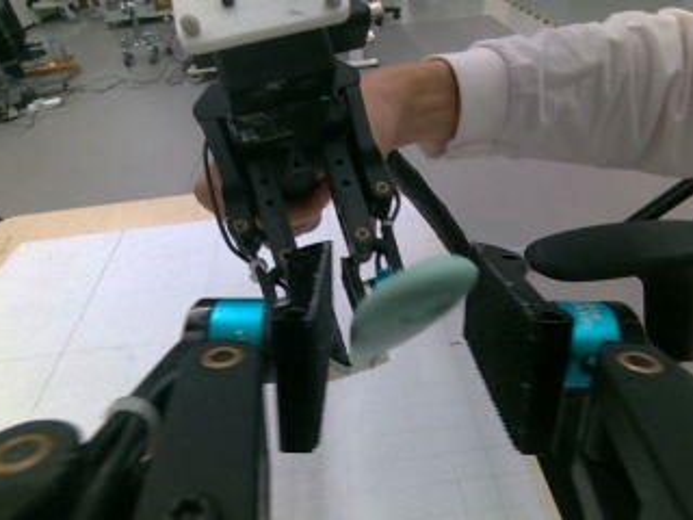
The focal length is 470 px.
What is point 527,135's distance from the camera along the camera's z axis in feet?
0.96

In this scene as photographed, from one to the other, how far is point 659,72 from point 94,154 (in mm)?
2388

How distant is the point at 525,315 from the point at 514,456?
27.9cm

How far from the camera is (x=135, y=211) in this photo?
63.1cm

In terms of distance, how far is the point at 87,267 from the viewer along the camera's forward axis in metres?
0.53

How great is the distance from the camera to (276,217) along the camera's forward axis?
19.9 cm

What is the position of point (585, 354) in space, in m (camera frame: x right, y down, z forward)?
(0.041, 0.016, 0.079)

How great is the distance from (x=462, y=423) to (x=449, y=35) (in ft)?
11.57

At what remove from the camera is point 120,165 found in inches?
82.72

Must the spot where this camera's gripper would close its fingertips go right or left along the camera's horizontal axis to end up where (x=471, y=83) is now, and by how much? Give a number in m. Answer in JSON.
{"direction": "right", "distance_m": 0.061}

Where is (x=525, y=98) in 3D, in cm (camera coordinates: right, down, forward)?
(10.8, -9.7, 27.9)

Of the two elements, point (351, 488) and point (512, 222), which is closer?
point (351, 488)

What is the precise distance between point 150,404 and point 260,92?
13.8cm

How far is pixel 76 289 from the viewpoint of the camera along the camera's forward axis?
49.9 cm

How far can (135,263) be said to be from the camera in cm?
52.6

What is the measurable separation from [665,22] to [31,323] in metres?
0.58

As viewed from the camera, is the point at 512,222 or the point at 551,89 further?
the point at 512,222

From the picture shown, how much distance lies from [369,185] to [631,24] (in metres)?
0.22

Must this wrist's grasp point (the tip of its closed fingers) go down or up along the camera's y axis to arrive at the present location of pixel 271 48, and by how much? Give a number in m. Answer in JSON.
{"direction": "up", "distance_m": 0.079}

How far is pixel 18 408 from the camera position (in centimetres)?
38.6

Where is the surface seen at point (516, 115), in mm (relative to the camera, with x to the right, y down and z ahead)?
(104, -88, 284)

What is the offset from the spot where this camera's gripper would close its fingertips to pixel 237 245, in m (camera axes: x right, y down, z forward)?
(-0.058, -0.013, 0.087)

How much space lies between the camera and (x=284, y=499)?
0.31 metres

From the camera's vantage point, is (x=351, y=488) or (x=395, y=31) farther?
(x=395, y=31)

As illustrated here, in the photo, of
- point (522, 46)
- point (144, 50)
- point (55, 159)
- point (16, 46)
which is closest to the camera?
point (522, 46)

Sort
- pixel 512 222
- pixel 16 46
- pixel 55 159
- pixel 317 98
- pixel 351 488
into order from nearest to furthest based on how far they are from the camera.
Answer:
pixel 317 98 → pixel 351 488 → pixel 512 222 → pixel 55 159 → pixel 16 46

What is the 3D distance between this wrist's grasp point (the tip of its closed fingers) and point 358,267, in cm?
10.2
